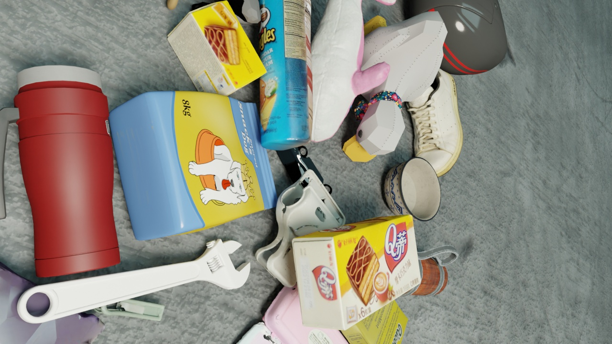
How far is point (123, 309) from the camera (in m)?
0.475
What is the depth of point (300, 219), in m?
0.560
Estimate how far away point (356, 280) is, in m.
0.568
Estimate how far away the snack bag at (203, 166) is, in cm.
54.6
